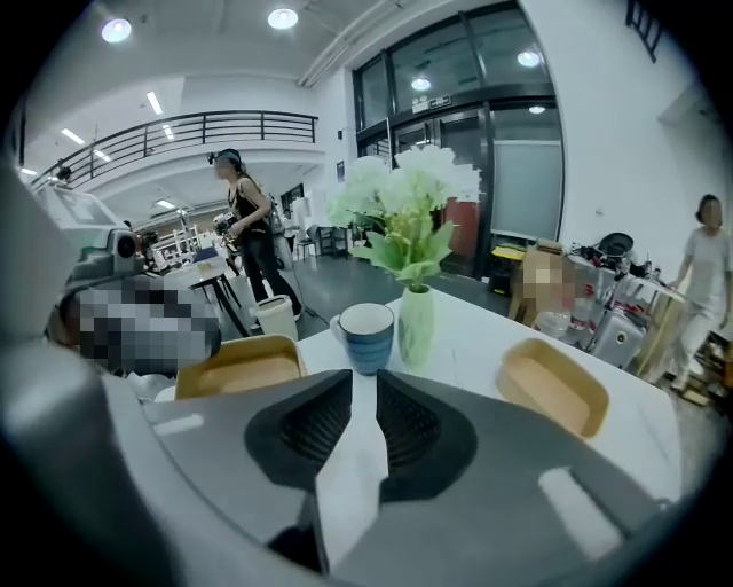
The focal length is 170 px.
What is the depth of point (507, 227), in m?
1.879
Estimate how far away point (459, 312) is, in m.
0.386
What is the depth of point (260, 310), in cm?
117.4
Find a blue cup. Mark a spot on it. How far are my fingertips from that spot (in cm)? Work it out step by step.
Where the fingertips would meet: at (356, 367), depth ≈ 10.7 cm
Blue cup: at (367, 334), depth ≈ 20.4 cm
Ahead = object depth - fingertip depth = 20.4 - 10.7 = 9.7 cm
Right of the fingertips ≈ 0.7 cm
Down from the fingertips ≈ 0.5 cm
Distance = √(ahead² + right² + down²) = √(9.7² + 0.7² + 0.5²) = 9.7 cm
